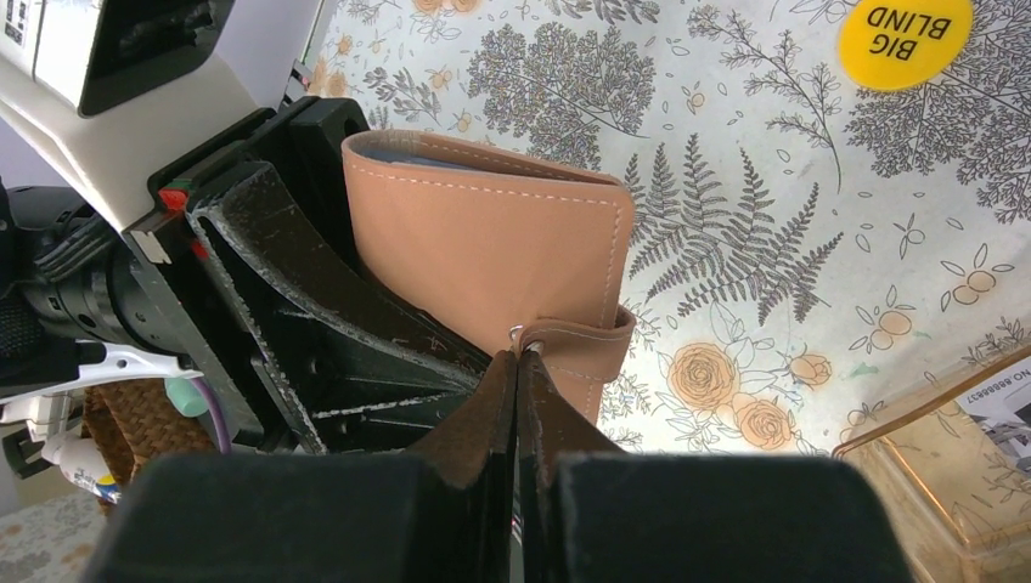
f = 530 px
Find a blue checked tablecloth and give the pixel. no blue checked tablecloth in this image
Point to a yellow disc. (906, 37)
